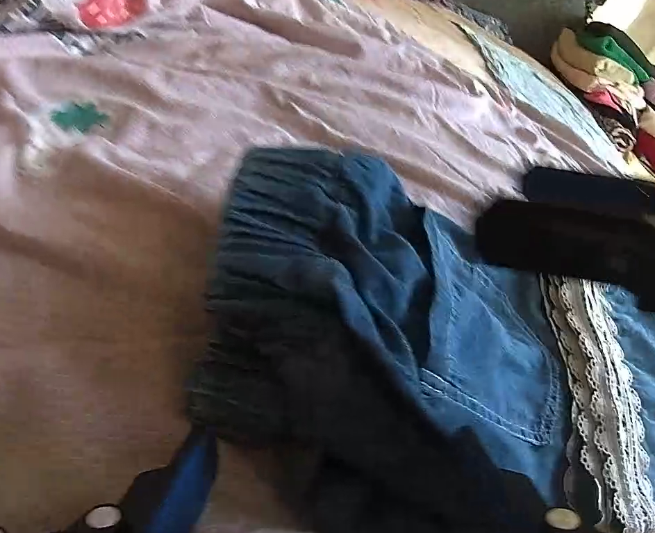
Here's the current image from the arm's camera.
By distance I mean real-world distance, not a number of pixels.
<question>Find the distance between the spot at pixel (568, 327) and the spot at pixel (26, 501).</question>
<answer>Around 27.0 centimetres.</answer>
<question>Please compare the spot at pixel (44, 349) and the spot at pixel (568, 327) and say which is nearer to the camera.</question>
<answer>The spot at pixel (44, 349) is the nearer one.</answer>
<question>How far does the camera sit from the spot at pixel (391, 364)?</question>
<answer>Close to 11.2 centimetres.</answer>
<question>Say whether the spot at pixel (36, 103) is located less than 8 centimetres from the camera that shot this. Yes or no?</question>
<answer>no</answer>
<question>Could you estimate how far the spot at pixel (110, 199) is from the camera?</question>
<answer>The depth is 16.6 centimetres.</answer>
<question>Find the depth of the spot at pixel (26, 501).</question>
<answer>About 8.4 centimetres from the camera.</answer>
